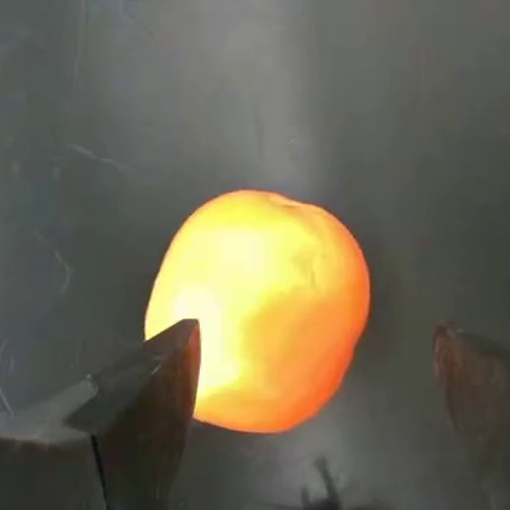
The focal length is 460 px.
Prompt: Left or right of the claw is the orange fruit located at <261, 310>?
Response: left

Prompt: How far should I advance the hand so its fingertips are level with the orange fruit located at <261, 310>?
Response: 0.9 cm

